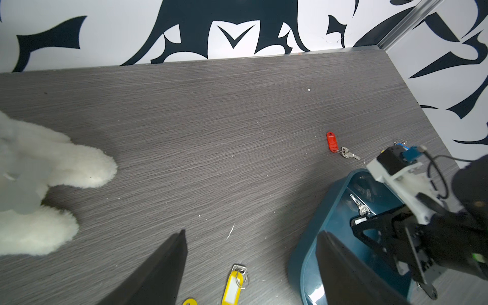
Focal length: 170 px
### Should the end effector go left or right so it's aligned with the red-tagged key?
right

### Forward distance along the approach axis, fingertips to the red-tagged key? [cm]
31.3

